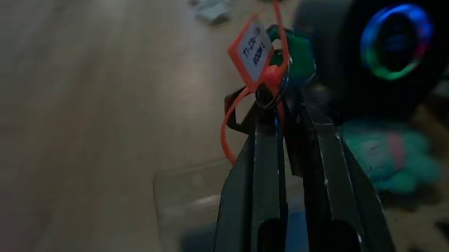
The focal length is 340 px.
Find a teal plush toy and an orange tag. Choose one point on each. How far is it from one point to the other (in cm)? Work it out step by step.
Teal plush toy: at (389, 151), depth ≈ 31.2 cm
Orange tag: at (250, 51), depth ≈ 10.1 cm
Difference across the image ≈ 14.0 cm
Depth difference = 31.2 - 10.1 = 21.1 cm
Distance = √(difference across the image² + depth difference²) = √(14.0² + 21.1²) = 25.3 cm
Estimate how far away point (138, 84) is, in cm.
43.0
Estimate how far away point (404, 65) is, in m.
0.35
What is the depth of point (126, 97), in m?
0.41
